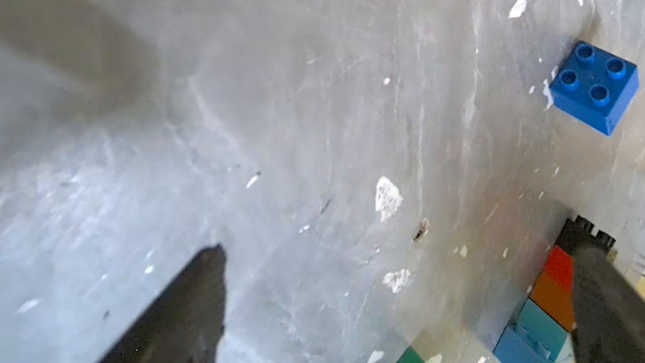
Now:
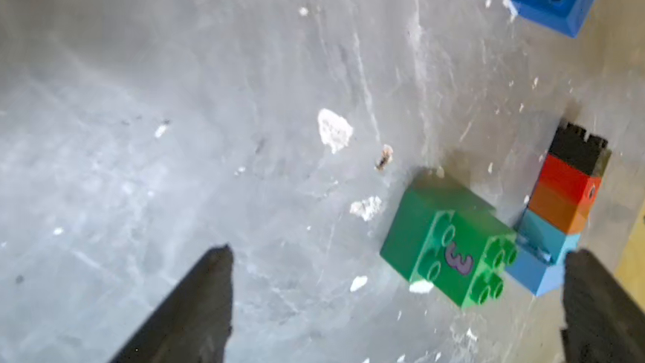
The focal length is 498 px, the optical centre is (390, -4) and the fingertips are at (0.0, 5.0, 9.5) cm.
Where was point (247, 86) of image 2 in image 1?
[328, 147]
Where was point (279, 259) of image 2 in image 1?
[315, 324]
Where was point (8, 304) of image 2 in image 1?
[91, 338]
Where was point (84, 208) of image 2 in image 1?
[175, 250]
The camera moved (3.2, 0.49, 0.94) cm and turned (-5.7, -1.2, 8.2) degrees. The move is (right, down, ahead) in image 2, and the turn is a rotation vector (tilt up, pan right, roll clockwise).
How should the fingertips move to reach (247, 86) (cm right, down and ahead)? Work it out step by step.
In image 1: (328, 147)
Lens distortion: small
Corrected for the turn = (328, 147) rotated by (5.7, 1.2, -8.2) degrees = (358, 101)
Disparity in x = 358 - 247 = 111 px
Pixels from centre = 358 - 390 = -32 px
Depth = (focal length · move right - pixels from centre · move ahead) / disparity = (498 · 3.2 - (-32) · 0.94) / 111 = (1593.6 - (-30.08)) / 111 = 1623.68 / 111 = 14.6 cm
Right of the camera = (x - centre x) · depth / focal length = (247 - 390) · 14.6 / 498 = -4.2 cm
Down from the camera = (y - centre y) · depth / focal length = (86 - (-4)) · 14.6 / 498 = 2.6 cm
From the fingertips = (right, down, depth) - fingertips = (-4.2, 2.6, 14.6) - (0.0, 5.0, 9.5) = (-4.2, -2.4, 5.1) cm
Is that point where the fingertips would close? no
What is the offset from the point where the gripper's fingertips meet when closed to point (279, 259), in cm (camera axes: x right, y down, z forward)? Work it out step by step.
In image 1: (315, 324)
Lens distortion: small
Corrected for the turn = (315, 324) rotated by (5.7, 1.2, -8.2) degrees = (371, 263)
Disparity in x = 371 - 279 = 92 px
Pixels from centre = 371 - 390 = -19 px
Depth = (focal length · move right - pixels from centre · move ahead) / disparity = (498 · 3.2 - (-19) · 0.94) / 92 = (1593.6 - (-17.86)) / 92 = 1611.46 / 92 = 17.5 cm
Right of the camera ≈ -3.9 cm
Down from the camera ≈ 8.7 cm
From the fingertips = (right, down, depth) - fingertips = (-3.9, 8.7, 17.5) - (0.0, 5.0, 9.5) = (-3.9, 3.7, 8.0) cm
Is that point where the fingertips would close? no
